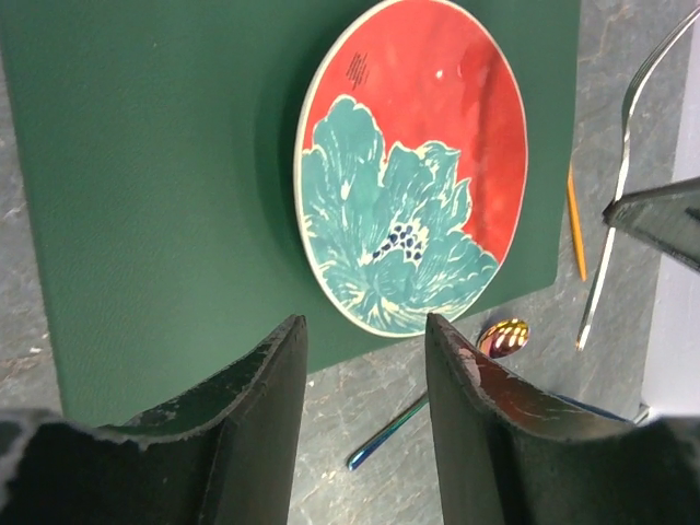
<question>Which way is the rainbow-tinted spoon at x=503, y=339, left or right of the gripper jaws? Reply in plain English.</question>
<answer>Right for the rainbow-tinted spoon at x=503, y=339.</answer>
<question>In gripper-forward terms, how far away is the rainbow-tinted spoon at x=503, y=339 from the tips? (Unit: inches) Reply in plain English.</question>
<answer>5.4 in or so.</answer>
